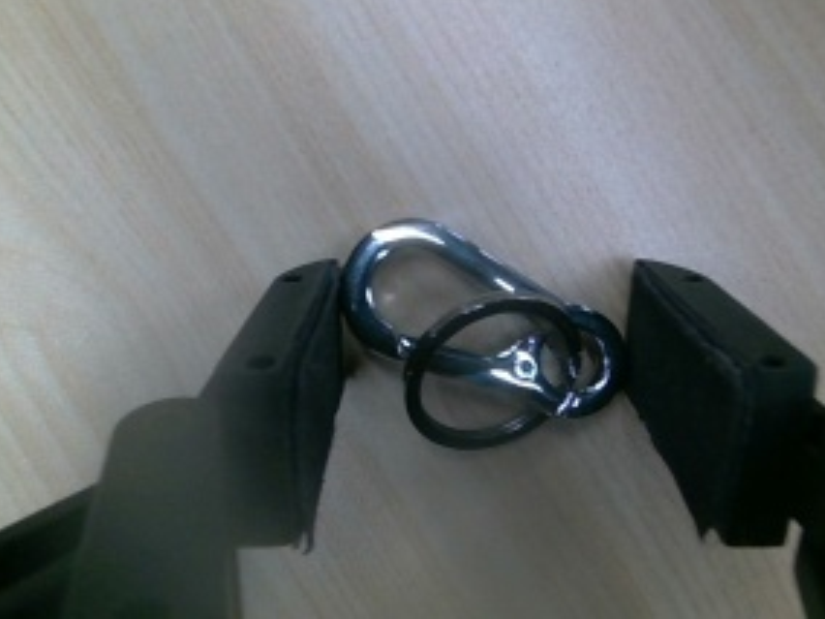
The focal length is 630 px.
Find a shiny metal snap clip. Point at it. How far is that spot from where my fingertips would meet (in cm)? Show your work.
Where the fingertips would meet: pixel (478, 306), depth ≈ 11.2 cm
Shiny metal snap clip: pixel (535, 370), depth ≈ 9.1 cm
Forward = object depth - fingertip depth = 9.1 - 11.2 = -2.1 cm
Right of the fingertips ≈ 0.7 cm
Down from the fingertips ≈ 0.8 cm
Straight-line distance = √(forward² + right² + down²) = √((-2.1)² + 0.7² + 0.8²) = 2.4 cm
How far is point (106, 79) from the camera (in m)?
0.107
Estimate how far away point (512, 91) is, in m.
0.107
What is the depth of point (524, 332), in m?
0.096
